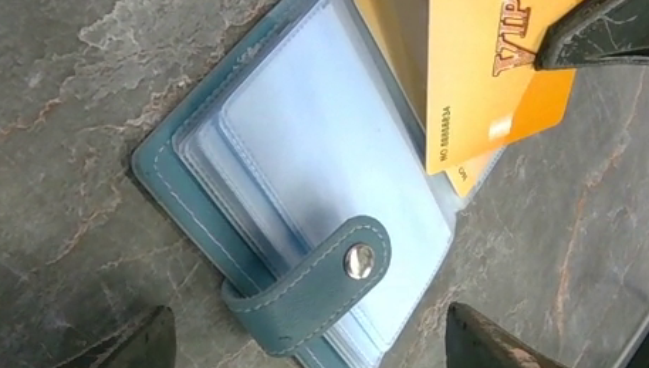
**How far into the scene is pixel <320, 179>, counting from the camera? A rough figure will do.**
17cm.

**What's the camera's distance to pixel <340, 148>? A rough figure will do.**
18cm.

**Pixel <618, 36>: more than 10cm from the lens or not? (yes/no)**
Yes.

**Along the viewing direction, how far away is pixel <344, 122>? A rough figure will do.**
18cm.

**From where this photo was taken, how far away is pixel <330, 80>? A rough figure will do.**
17cm.

